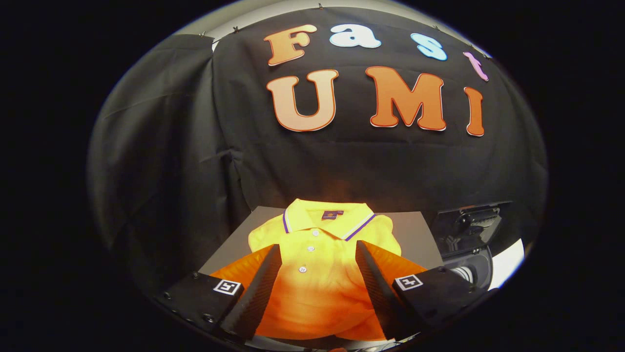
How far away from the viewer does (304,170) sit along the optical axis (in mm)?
786

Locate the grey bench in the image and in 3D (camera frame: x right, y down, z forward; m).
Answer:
(415, 234), at (0.212, 0.138, 0.269)

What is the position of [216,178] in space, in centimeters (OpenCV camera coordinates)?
(-48.1, -0.4, 64.3)

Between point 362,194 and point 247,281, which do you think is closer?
point 247,281

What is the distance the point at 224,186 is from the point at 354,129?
0.693m

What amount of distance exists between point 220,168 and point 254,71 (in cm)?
58.0

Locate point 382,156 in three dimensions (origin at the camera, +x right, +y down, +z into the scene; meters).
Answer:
(0.299, -0.117, 0.673)

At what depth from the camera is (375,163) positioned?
27.26 inches

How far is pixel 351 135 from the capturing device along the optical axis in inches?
25.97

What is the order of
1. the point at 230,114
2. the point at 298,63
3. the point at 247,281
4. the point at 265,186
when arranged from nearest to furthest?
1. the point at 247,281
2. the point at 298,63
3. the point at 230,114
4. the point at 265,186

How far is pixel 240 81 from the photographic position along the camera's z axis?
1.839 feet

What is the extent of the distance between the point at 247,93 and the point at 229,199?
629mm

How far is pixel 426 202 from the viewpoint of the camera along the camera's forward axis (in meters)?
0.714

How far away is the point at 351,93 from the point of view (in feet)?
1.855

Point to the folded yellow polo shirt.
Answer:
(317,244)

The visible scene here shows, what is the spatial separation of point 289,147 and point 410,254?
69.4 centimetres

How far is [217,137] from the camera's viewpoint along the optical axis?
620 mm

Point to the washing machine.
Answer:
(471,244)

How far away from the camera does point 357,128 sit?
25.11 inches
